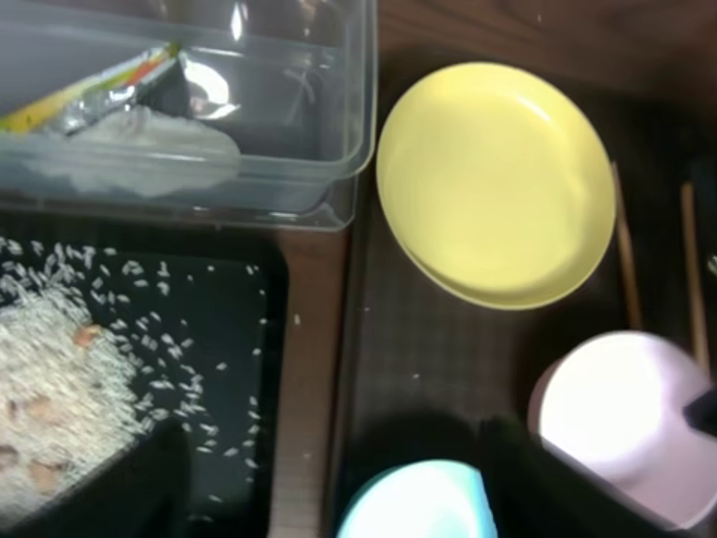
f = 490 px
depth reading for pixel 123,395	0.286m
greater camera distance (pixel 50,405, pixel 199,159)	Pixel 50,405
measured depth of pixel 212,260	0.315m
